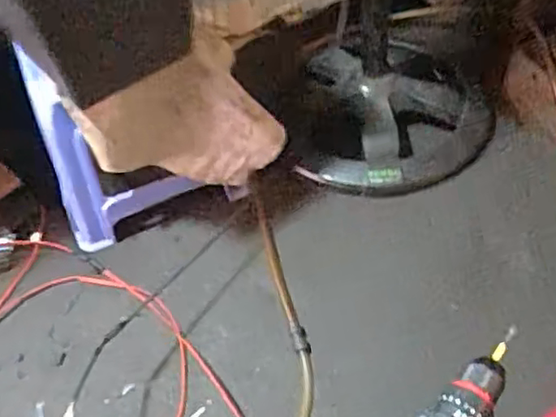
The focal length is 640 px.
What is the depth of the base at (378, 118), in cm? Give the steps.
Edge pixels: (288, 122), (494, 122)
Actual size ≈ 34.6 cm
Apparent size = 494 - 288 = 206 px
Distance = focal length * actual size / apparent size = 640 * 34.6 / 206 = 107.5 cm
